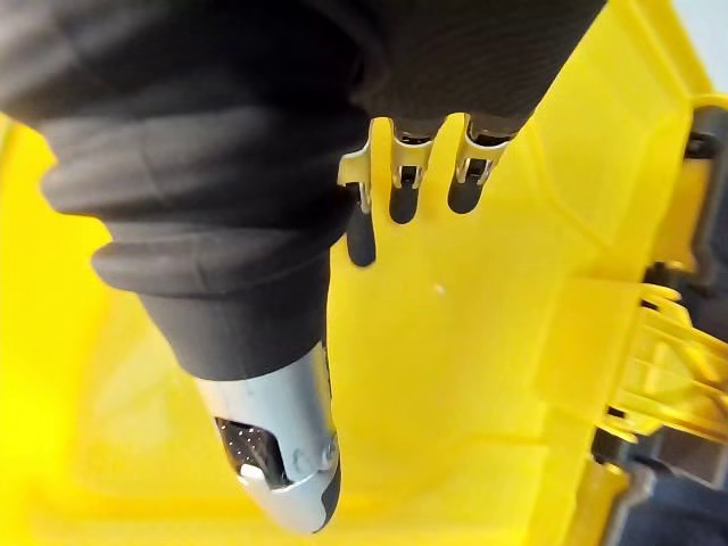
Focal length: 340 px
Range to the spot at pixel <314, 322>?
Somewhere near 2.7 inches.
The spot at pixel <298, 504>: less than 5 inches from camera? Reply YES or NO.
YES
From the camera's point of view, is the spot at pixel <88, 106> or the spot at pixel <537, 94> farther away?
My answer is the spot at pixel <537, 94>.
